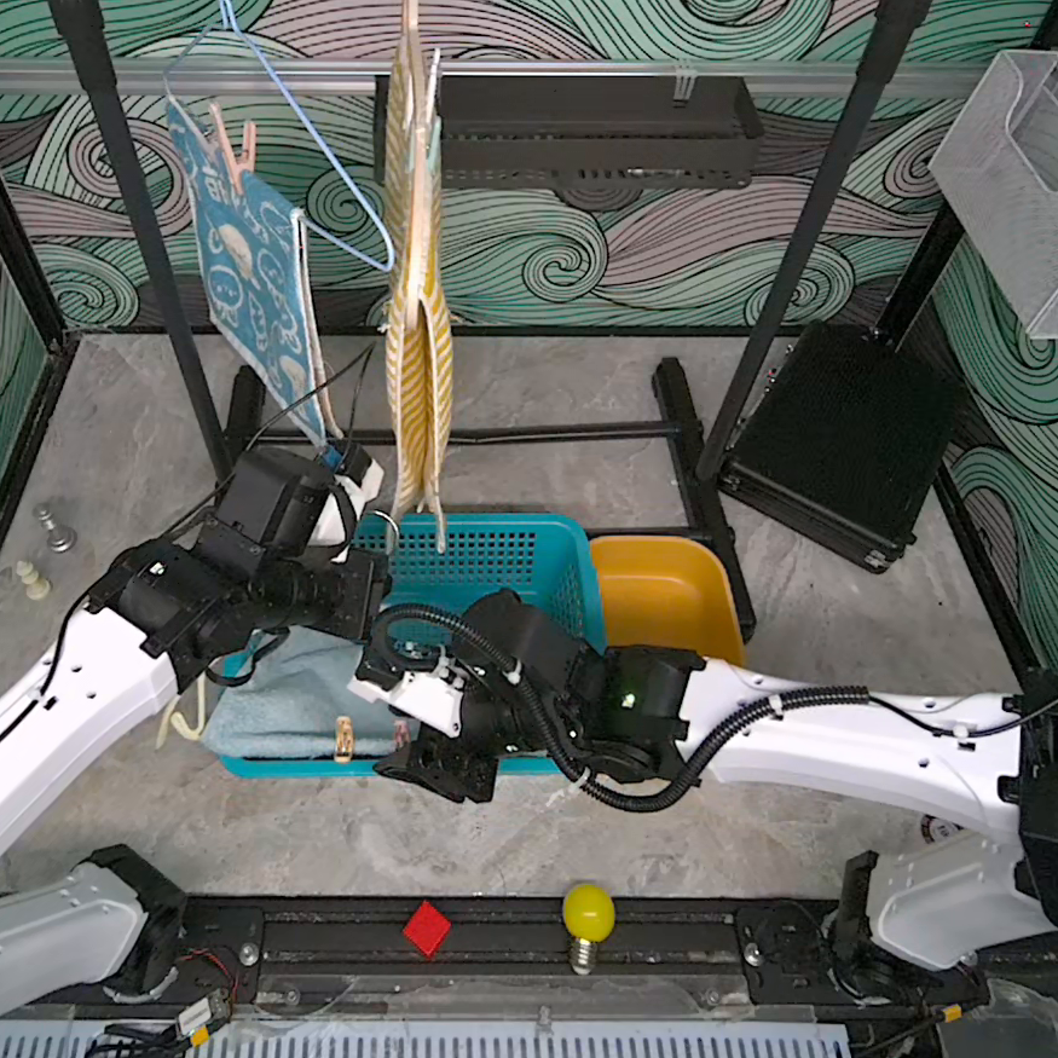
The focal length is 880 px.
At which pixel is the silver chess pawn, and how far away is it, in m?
(62, 539), 1.004 m
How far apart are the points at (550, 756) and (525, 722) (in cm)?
5.0
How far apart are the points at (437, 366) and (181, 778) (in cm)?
51.0
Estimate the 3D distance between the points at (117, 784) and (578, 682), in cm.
50.7
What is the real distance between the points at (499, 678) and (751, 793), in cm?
41.0
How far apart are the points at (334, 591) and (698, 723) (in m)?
0.272
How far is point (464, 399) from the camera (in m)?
1.168
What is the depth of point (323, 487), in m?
0.591
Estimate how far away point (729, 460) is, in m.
1.011
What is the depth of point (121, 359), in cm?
121.2
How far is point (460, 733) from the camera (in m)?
0.659
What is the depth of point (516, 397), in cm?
116.6
